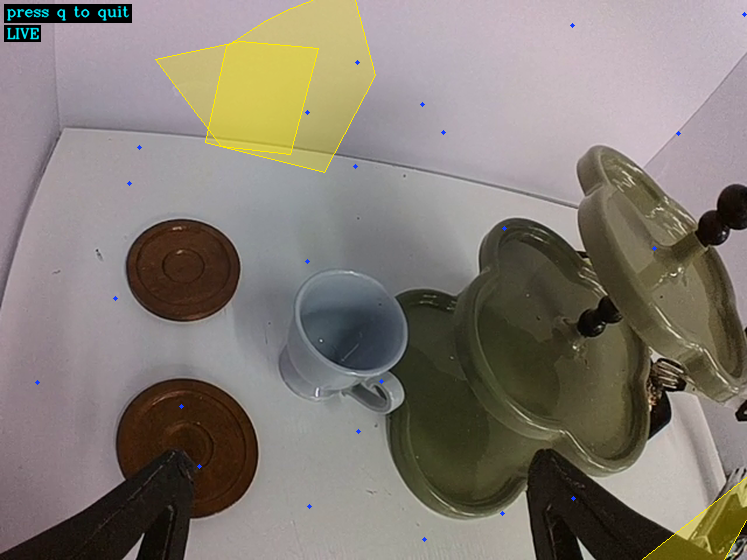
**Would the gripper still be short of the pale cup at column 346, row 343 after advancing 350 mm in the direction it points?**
no

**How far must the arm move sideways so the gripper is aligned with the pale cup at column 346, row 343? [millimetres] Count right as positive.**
-14

